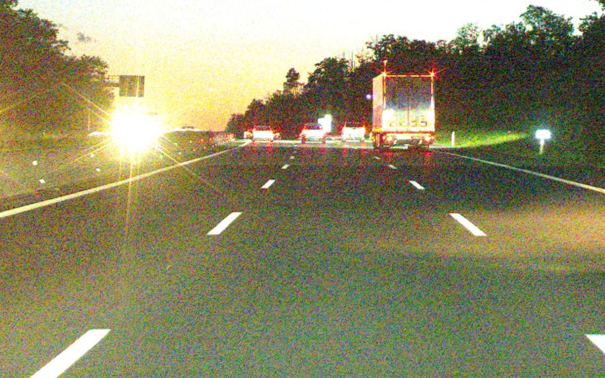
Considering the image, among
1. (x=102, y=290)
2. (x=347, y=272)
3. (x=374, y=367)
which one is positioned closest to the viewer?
(x=374, y=367)

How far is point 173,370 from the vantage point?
39.4ft

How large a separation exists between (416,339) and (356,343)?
45cm

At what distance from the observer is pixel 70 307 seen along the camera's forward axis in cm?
1603

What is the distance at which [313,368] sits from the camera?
12.0 meters

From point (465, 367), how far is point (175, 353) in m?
1.96

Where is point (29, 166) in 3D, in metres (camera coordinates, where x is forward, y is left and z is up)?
(40.83, 5.50, 0.45)

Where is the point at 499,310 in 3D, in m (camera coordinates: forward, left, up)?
(15.67, -1.53, -0.94)

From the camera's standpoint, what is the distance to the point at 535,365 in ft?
40.6

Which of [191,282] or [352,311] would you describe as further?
[191,282]

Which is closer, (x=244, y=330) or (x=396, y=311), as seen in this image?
(x=244, y=330)

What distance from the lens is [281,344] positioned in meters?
13.4

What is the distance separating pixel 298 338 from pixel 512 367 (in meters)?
2.26

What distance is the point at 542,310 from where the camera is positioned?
15696 mm

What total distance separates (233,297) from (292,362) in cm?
442

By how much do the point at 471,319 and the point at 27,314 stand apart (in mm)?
3438

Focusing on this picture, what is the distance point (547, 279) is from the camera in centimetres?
1886

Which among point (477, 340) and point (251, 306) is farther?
point (251, 306)

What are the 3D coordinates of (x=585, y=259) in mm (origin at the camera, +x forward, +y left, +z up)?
(21309, -2996, -743)

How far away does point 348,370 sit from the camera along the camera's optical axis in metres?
12.2

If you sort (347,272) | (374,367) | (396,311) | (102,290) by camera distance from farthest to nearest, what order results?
(347,272)
(102,290)
(396,311)
(374,367)

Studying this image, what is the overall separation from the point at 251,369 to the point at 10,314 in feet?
12.8

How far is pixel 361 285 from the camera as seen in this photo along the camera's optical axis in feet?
59.8
